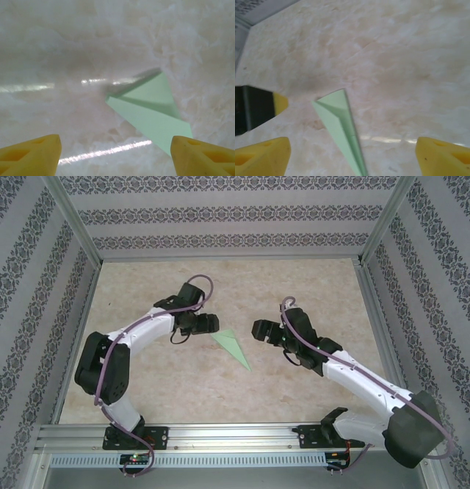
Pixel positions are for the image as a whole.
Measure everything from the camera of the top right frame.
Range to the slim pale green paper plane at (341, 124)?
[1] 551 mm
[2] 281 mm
[2]

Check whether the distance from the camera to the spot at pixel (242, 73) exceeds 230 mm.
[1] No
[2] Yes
[2]

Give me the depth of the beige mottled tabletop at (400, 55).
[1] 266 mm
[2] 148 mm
[1]

